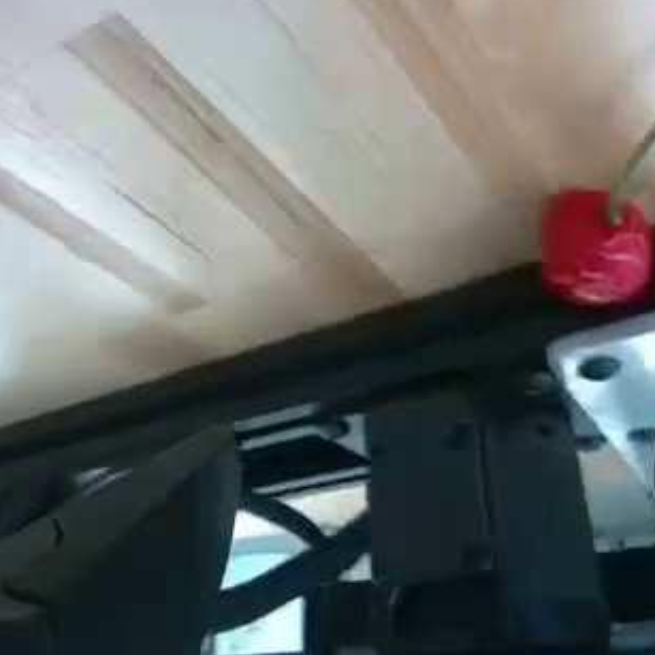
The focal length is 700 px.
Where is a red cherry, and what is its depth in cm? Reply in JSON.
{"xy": [598, 252], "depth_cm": 13.6}
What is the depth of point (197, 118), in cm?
12.1
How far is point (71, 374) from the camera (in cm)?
20.3
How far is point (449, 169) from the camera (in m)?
0.135
